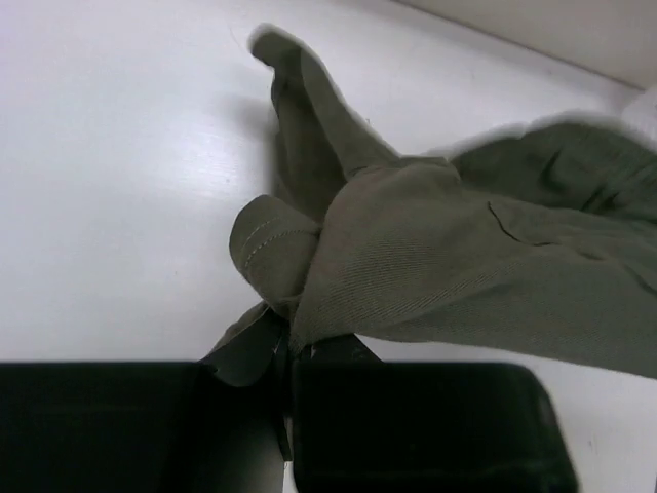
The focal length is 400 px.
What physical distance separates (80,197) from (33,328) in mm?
149

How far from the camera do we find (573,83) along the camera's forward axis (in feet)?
1.944

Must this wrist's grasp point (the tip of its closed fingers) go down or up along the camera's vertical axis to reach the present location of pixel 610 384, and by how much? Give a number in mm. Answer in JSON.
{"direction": "down", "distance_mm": 193}

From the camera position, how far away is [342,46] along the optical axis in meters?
0.507

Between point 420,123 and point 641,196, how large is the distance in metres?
0.268

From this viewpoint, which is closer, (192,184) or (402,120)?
(192,184)

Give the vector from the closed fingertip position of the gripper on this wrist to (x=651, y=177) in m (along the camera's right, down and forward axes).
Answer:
(0.293, -0.081, 0.198)

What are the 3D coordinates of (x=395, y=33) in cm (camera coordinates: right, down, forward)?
(9.8, -28.4, 52.4)

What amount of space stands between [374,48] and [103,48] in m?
0.321

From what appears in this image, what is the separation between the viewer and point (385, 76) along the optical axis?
522 mm

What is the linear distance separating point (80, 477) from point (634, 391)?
823 mm

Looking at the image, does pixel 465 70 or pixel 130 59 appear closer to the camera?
pixel 130 59

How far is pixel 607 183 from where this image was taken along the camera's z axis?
35.5 centimetres

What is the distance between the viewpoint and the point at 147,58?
0.452 meters

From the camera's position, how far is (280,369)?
0.268 feet

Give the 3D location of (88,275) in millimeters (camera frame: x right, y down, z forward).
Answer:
(-256, 28, 442)

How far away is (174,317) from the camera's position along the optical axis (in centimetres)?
46.5

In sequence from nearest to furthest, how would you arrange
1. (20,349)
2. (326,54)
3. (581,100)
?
(20,349) < (326,54) < (581,100)

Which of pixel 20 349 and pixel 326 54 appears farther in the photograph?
pixel 326 54

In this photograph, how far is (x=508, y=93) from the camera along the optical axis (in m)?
0.567

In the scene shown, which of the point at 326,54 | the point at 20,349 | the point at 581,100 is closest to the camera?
the point at 20,349

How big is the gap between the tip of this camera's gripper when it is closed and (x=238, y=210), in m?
0.350

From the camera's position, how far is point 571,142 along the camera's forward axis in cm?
36.4

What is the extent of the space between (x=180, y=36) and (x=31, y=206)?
0.824 ft

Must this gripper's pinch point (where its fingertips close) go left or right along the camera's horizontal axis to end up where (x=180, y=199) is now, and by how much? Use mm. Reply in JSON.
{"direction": "left", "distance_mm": 157}

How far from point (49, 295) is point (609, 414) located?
2.613ft

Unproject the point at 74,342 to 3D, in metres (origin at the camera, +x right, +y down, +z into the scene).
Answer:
(-0.271, 0.101, 0.440)
